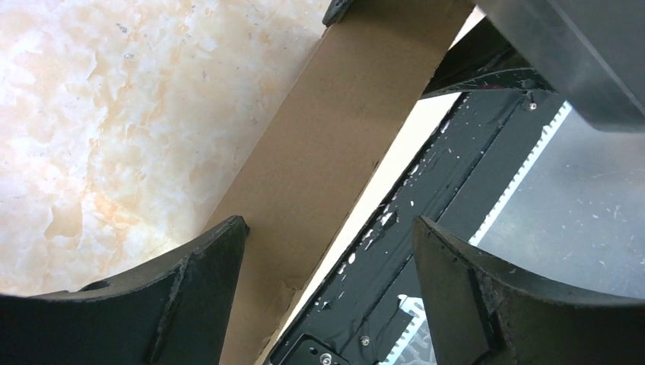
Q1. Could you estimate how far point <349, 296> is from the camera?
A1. 37.7 cm

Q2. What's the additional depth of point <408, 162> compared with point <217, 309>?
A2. 27.0 cm

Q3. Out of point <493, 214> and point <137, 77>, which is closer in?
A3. Point <137, 77>

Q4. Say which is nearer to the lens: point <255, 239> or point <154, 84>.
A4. Point <255, 239>

